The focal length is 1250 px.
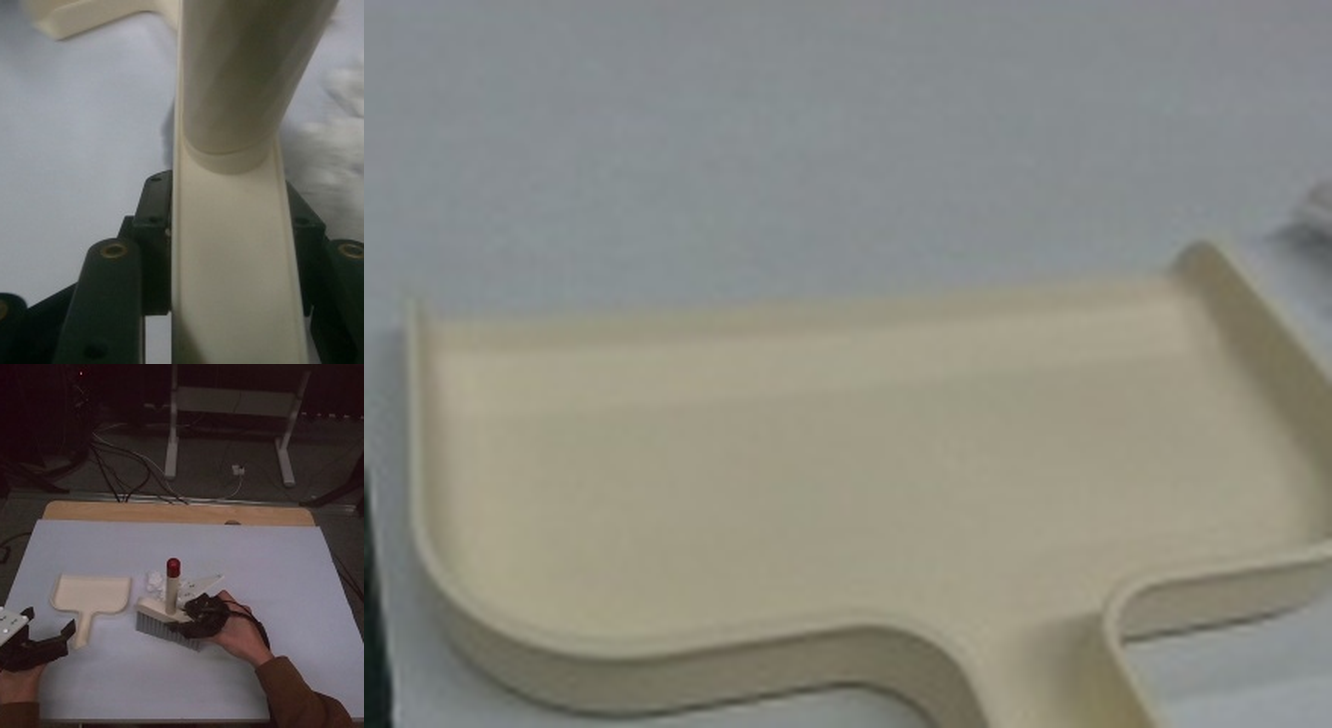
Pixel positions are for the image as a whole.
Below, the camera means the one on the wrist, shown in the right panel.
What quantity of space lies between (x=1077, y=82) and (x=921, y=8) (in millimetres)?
62

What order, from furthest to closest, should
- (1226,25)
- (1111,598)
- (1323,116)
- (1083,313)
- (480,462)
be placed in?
(1226,25)
(1323,116)
(1083,313)
(480,462)
(1111,598)

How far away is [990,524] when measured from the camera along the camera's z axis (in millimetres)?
227

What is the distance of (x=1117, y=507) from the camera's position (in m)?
0.233

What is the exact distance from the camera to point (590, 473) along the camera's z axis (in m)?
0.226

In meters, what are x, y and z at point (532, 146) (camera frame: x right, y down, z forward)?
(-0.078, -0.054, 0.315)

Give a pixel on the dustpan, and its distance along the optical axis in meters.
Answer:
(893,479), 0.233 meters

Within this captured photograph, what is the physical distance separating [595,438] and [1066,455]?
90mm

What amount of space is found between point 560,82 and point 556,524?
16.6 centimetres

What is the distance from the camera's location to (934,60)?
0.380 metres

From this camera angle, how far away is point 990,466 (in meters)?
0.239

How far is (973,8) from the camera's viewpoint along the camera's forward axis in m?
0.414

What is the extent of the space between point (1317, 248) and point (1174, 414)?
0.092 metres

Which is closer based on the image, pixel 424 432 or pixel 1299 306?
pixel 424 432

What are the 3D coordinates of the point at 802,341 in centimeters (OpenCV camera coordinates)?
(-0.9, -0.4, 26.1)

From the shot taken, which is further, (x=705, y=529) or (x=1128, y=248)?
(x=1128, y=248)

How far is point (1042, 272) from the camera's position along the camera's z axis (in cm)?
29.7

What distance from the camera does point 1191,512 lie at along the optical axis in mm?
235
